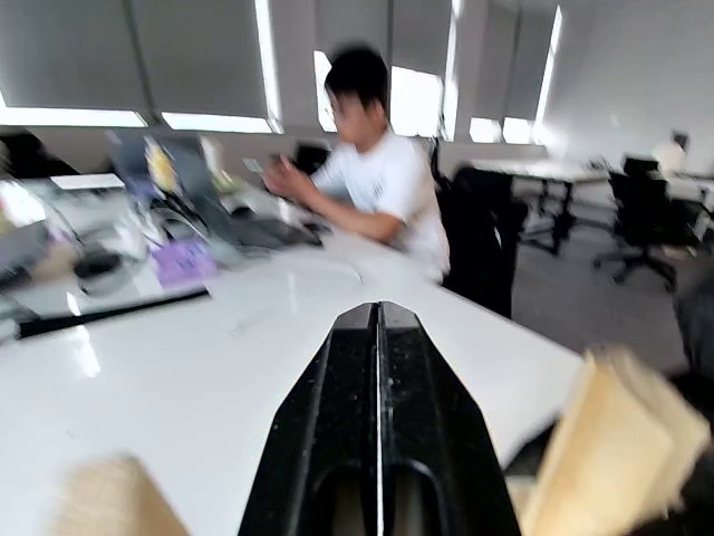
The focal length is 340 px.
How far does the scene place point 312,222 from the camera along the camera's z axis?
3.823 feet

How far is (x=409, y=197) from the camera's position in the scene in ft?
3.613

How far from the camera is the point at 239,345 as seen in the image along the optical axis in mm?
528

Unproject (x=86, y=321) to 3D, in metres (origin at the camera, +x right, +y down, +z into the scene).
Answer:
(-0.468, 0.051, 0.563)

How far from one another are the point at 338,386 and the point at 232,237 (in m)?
0.885

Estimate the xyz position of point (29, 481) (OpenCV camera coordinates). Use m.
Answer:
(-0.317, 0.179, 0.310)

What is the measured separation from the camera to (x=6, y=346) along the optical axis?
0.490m

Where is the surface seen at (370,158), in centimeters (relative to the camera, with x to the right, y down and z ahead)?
(0.8, -45.0, 115.1)

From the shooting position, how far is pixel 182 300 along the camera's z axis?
25.47 inches

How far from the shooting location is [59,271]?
2.356 feet

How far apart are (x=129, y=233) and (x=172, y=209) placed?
110mm

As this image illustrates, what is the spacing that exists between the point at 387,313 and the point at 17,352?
65.1cm

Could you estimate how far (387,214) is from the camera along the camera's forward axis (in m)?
1.081

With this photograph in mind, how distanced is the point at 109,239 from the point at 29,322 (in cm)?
41.4

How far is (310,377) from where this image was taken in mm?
68

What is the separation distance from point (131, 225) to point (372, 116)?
73.9cm

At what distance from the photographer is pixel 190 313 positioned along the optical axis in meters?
0.610
